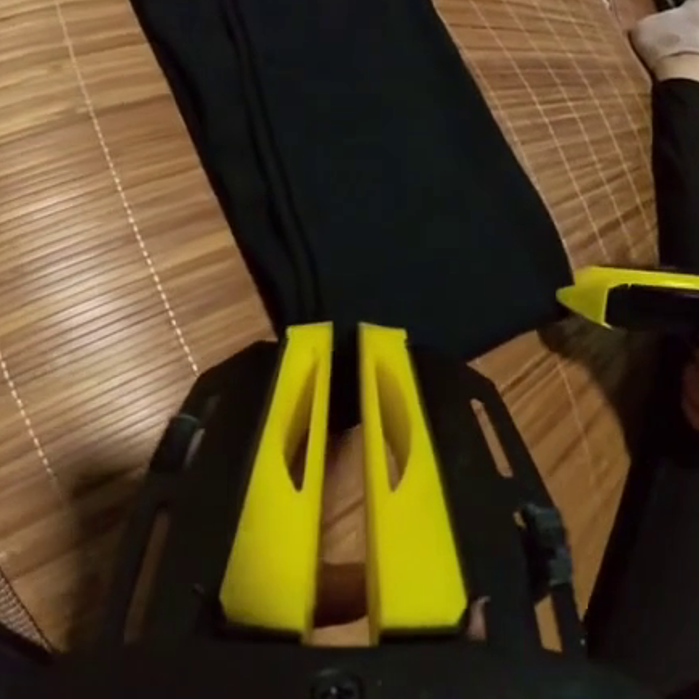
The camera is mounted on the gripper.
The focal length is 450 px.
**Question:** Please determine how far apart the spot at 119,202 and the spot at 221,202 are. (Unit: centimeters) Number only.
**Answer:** 4.4

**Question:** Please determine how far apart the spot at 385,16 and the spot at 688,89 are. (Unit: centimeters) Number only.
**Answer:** 47.3

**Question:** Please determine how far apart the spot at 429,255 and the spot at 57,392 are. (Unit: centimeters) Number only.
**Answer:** 17.7

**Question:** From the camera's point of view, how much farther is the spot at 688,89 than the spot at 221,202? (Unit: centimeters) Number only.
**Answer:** 24.1

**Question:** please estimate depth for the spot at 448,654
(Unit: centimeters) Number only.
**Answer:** 5.1

